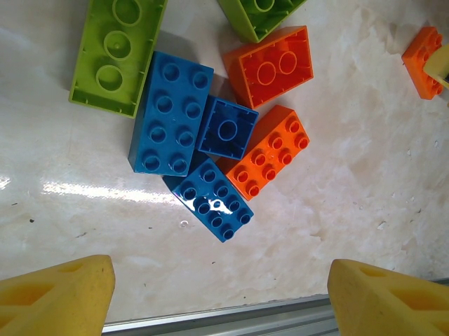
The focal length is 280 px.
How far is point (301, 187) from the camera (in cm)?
24.5
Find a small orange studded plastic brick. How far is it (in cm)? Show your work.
Pixel: (279, 136)
Edges: (232, 183), (298, 119)
Span in the image = sqrt((298 - 232)^2 + (183 - 119)^2) = 92 px
Actual span ≈ 6.1 cm
Depth = focal length * actual span / span in the image = 280 * 6.1 / 92 = 18.6 cm
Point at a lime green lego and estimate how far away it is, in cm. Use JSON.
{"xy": [121, 33], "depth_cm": 12.6}
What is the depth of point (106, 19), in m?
0.12
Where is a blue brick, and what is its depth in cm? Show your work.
Pixel: (178, 83)
Edges: (154, 173), (184, 59)
Span in the image = sqrt((184 - 154)^2 + (173 - 59)^2) = 118 px
Actual span ≈ 6.1 cm
Depth = focal length * actual span / span in the image = 280 * 6.1 / 118 = 14.5 cm
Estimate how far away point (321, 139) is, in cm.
23.3
